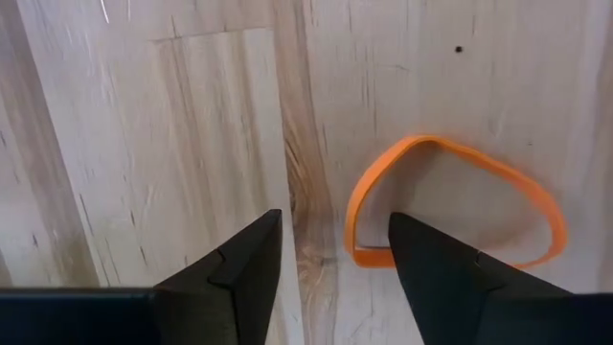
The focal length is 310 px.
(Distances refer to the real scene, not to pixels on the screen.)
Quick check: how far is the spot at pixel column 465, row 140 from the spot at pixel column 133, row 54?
Roughly 11.2 cm.
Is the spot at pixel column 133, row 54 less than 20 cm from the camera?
Yes.
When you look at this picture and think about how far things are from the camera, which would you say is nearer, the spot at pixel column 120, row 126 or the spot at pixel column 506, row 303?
The spot at pixel column 506, row 303.
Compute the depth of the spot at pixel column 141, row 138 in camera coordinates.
Roughly 11.1 cm.
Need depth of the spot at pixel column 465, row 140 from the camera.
Roughly 9.6 cm.
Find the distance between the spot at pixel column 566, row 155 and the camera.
Roughly 9.3 cm.
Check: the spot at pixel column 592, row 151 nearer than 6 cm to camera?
No.
